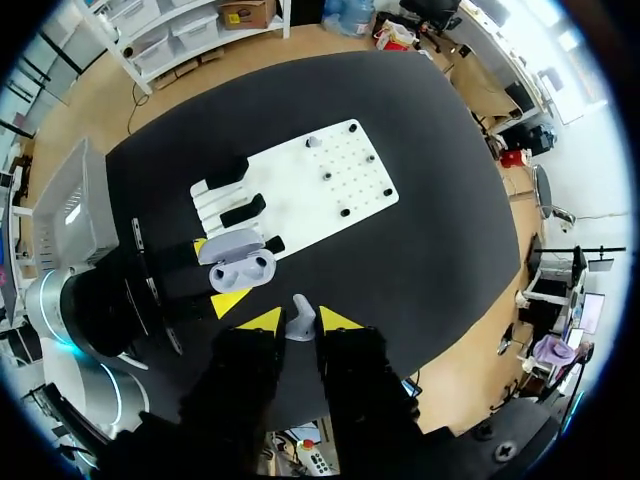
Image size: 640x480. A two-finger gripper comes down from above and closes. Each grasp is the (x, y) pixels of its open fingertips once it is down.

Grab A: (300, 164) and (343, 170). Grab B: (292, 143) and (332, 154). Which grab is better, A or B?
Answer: B

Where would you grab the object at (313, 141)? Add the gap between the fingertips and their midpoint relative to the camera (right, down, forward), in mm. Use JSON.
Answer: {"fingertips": [[301, 161], [321, 136]], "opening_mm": 54, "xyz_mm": [6, -128, 300]}

